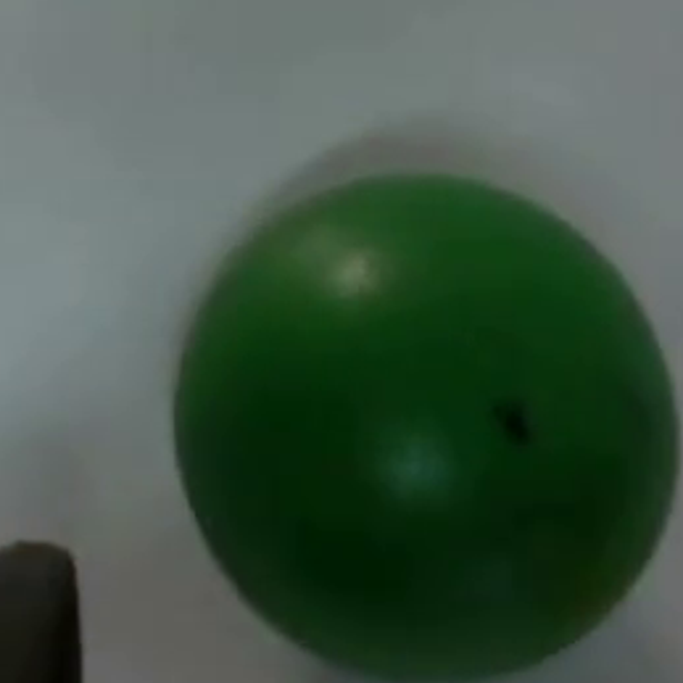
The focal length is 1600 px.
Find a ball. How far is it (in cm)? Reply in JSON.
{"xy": [431, 425], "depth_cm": 12.3}
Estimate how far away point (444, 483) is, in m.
0.122
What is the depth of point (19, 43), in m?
0.166
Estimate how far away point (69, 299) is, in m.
0.162
